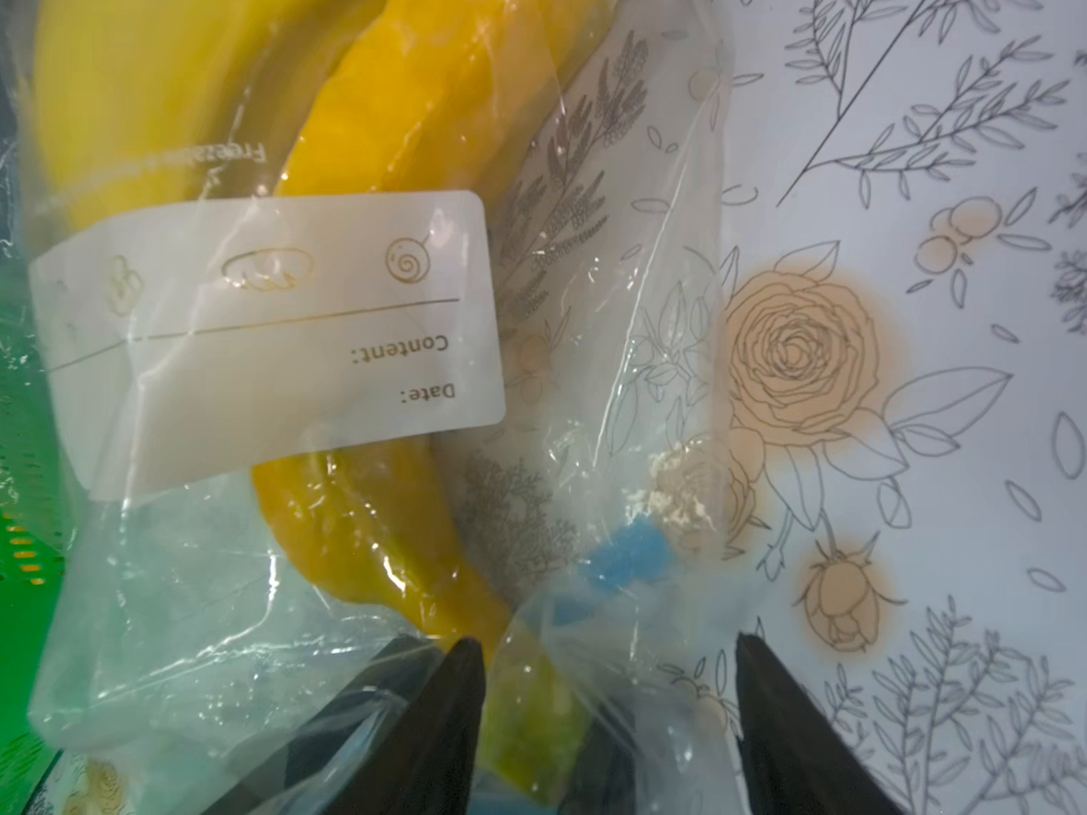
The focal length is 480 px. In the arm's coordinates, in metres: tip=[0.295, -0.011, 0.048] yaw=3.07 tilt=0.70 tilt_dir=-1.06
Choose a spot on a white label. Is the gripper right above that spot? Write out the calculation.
White label: at (254, 330)
Spot straight below the gripper: (664, 605)
Offset right in the picture ~ -0.054 m
Offset up in the picture ~ 0.059 m
Picture right, in the arm's axes = (cos(yaw), sin(yaw)) = (cos(3.07), sin(3.07)) = (-0.997, 0.072)
Picture up, in the arm's axes = (-sin(yaw), cos(yaw)) = (-0.072, -0.997)
Move = offset right * picture right + offset up * picture up = -0.054 * (-0.997, 0.072) + 0.059 * (-0.072, -0.997) = (0.050, -0.063) m
Target = tip + move = (0.295, -0.011) + (0.050, -0.063) = (0.345, -0.074) m
Distance to move = sqrt(0.050**2 + (-0.063)**2) = 0.080 m
Lined up (within 0.02 m)? 0.080 >= 0.02, so no
